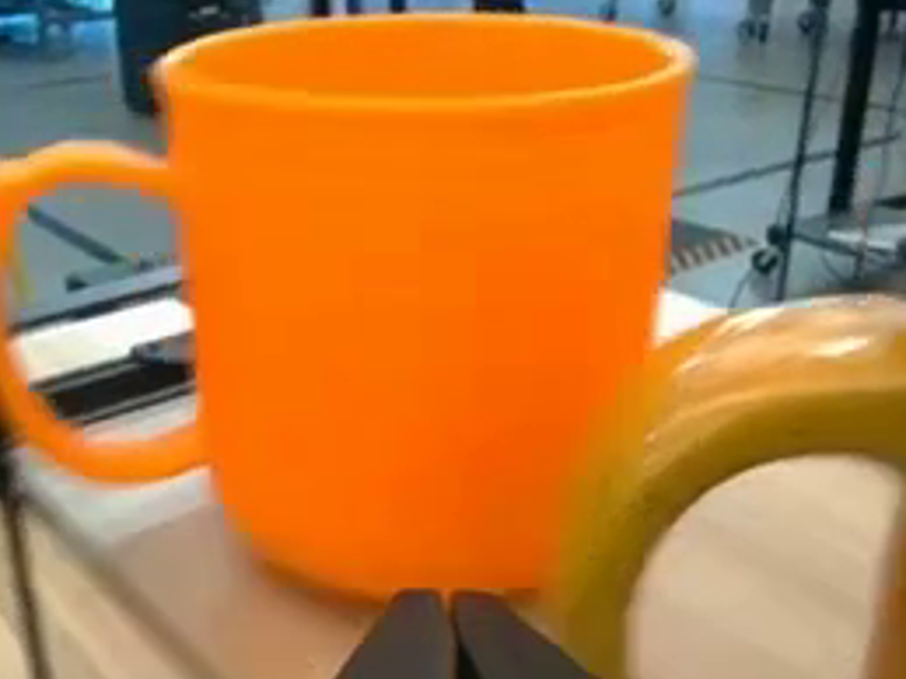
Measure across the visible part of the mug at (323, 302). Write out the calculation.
Real span ~ 10.9 cm
Edges: (312, 583), (336, 20)
Span in pixels = sqrt((336 - 312)**2 + (583 - 20)**2) = 564 px
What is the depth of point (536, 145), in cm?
16.0
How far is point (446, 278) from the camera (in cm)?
16.7
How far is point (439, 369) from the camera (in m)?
0.175
